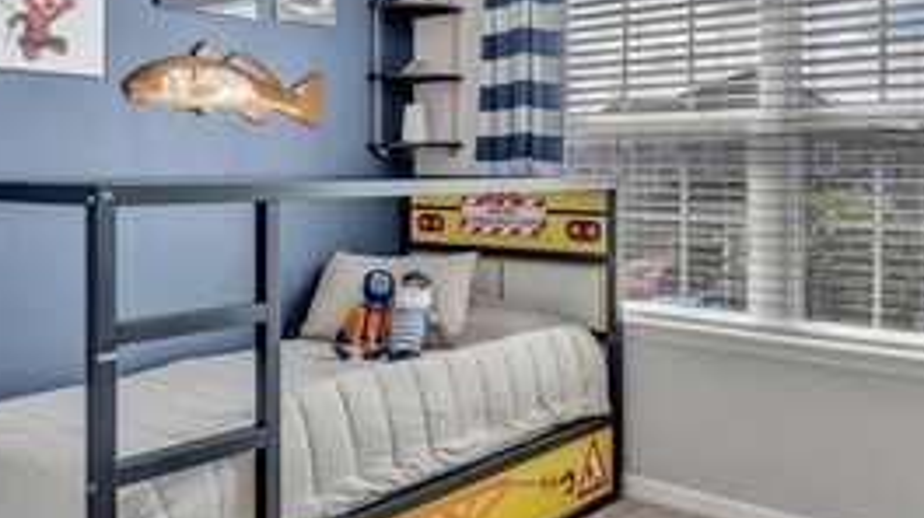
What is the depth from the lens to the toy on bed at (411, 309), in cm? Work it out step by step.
Opposite edges: (416, 269), (407, 359)
Real size across the line of sight ≈ 27.5 cm
Apparent size = √((416 − 407)² + (359 − 269)²) = 90 px
Focal length ≈ 940 px
Distance from the camera = focal length × real size ÷ apparent size = 940 × 27.5 ÷ 90 = 287.2 cm
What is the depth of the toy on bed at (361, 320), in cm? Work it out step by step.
Opposite edges: (373, 268), (361, 358)
Real size across the line of sight ≈ 28.4 cm
Apparent size = √((373 − 361)² + (358 − 268)²) = 91 px
Distance from the camera = focal length × real size ÷ apparent size = 940 × 28.4 ÷ 91 = 293.4 cm
